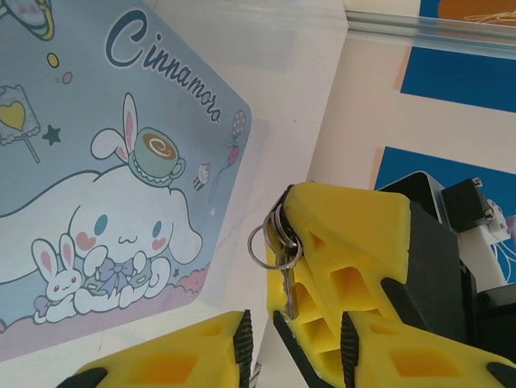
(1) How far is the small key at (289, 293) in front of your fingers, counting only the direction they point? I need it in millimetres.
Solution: The small key at (289, 293) lies ahead of the gripper tips, along the gripper axis, by 17 millimetres.
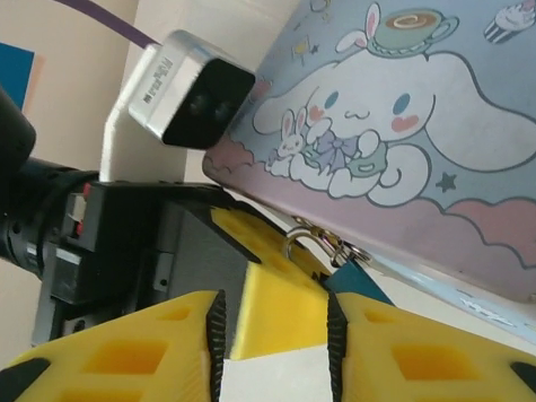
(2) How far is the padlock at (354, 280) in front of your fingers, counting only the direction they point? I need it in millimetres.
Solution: The padlock at (354, 280) lies ahead of the gripper tips, along the gripper axis, by 56 millimetres.
